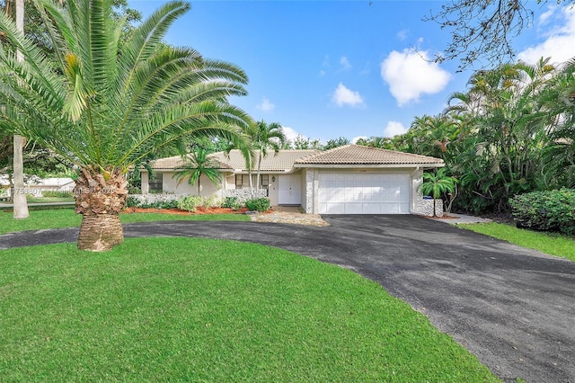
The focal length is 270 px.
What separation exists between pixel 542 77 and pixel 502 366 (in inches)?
647

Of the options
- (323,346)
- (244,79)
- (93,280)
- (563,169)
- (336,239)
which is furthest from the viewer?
(563,169)

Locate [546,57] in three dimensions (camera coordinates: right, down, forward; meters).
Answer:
(12.56, -6.47, 13.03)

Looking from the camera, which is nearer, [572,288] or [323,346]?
[323,346]

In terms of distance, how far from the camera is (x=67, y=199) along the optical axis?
97.7 ft

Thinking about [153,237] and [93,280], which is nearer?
[93,280]

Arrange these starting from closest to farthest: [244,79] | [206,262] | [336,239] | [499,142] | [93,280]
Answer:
[93,280] < [206,262] < [244,79] < [336,239] < [499,142]

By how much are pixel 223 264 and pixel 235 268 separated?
379 millimetres

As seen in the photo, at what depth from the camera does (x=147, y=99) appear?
6.59 metres

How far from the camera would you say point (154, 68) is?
6.18 meters

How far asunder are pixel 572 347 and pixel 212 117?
7.64 m

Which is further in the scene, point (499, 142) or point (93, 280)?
point (499, 142)

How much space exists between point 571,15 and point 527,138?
10.3m

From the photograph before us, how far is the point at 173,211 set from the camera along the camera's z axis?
603 inches

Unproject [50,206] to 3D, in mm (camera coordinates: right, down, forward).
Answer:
(-16865, 1056, 19156)

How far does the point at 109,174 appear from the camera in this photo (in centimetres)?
686

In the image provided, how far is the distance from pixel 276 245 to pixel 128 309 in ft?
14.7

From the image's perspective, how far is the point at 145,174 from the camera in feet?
57.5

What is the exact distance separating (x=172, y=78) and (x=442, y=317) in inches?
293

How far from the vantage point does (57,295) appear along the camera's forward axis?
14.2 feet

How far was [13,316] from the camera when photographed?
3.69m

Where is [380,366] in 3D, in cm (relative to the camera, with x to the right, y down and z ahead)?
(95, 179, 275)

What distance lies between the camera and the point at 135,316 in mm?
3689
